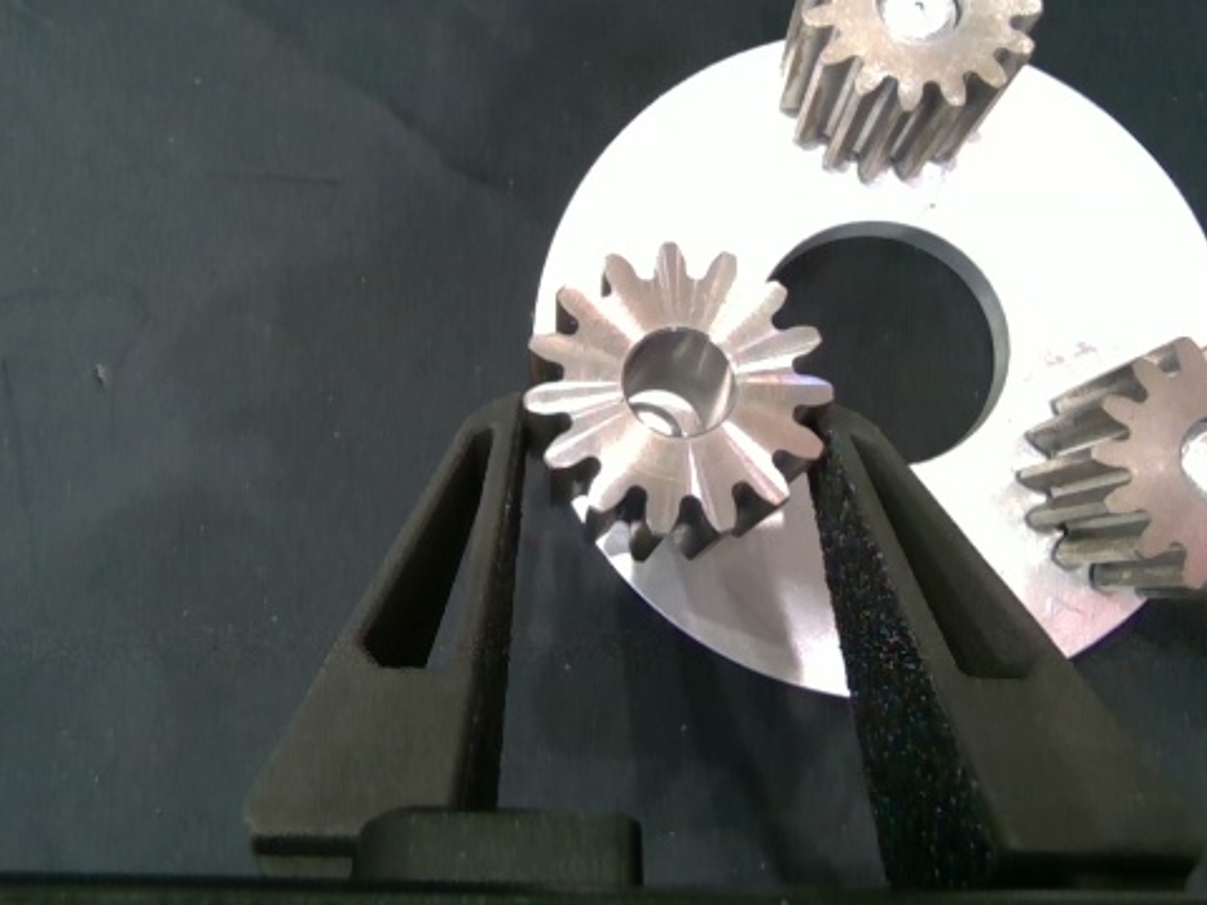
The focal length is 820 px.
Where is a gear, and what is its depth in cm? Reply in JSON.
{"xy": [901, 66], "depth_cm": 14.0}
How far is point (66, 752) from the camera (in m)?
0.162
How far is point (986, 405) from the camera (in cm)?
16.2
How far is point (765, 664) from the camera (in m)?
0.154
